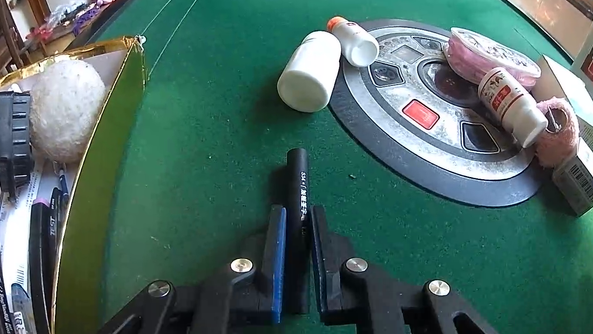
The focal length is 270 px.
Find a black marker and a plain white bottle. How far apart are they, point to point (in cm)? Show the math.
Black marker: pixel (295, 298), depth ≈ 10.1 cm
Plain white bottle: pixel (307, 80), depth ≈ 15.4 cm
Gap across the image ≈ 10.4 cm
Depth gap = 15.4 - 10.1 = 5.3 cm
Distance = sqrt(gap across the image^2 + depth gap^2) = sqrt(10.4^2 + 5.3^2) = 11.7 cm
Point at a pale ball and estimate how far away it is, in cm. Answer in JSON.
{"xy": [67, 95], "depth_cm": 11.2}
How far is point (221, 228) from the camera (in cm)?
12.9
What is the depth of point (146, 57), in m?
0.228
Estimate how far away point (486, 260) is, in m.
0.113
